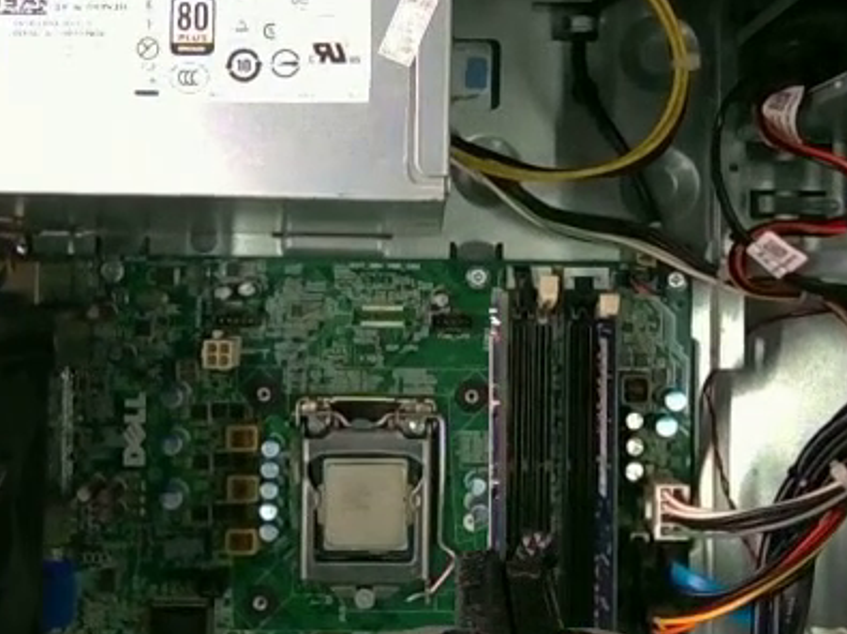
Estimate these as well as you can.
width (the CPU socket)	4.6 centimeters
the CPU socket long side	6.5 centimeters
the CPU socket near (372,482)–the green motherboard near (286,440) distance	3.5 centimeters
